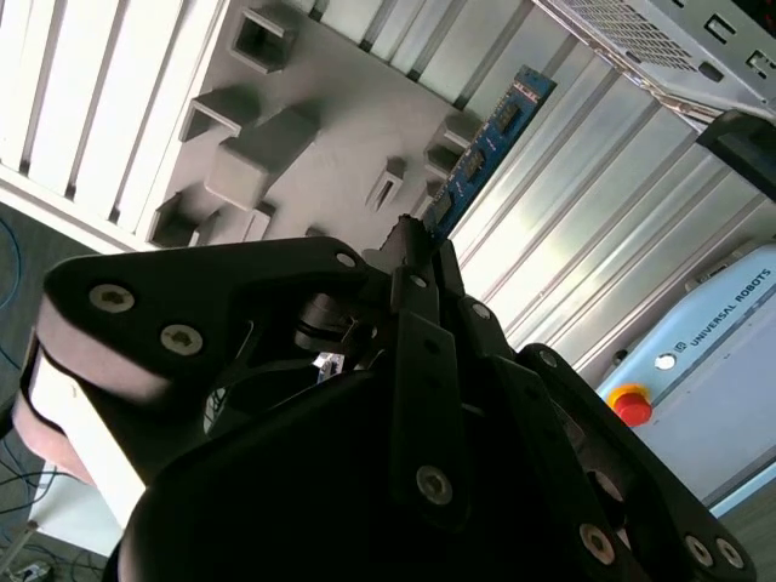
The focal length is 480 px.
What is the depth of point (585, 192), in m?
0.377
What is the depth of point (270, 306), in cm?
10.2
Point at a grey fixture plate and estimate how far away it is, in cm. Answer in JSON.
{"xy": [376, 115], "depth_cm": 35.5}
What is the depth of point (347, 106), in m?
0.353
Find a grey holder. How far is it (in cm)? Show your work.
Location: (230, 108)
Opposite edges: (187, 115), (258, 109)
Apparent span = √((258 - 187)² + (115 - 109)²) = 71 px
Physical span ≈ 5.2 cm
Depth = focal length · physical span / apparent span = 480 · 5.2 / 71 = 35.2 cm
